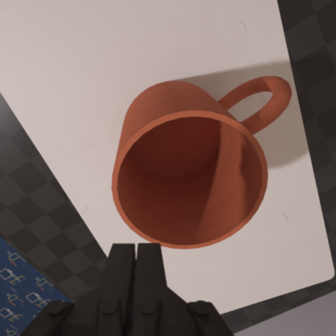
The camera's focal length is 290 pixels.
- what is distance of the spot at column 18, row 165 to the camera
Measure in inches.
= 9.7
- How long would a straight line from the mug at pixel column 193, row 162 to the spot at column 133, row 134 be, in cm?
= 11.8
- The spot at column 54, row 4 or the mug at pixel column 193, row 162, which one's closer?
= spot at column 54, row 4
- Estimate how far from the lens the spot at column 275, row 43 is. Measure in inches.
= 8.7
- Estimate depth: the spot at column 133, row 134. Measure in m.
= 0.143
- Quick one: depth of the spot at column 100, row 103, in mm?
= 229
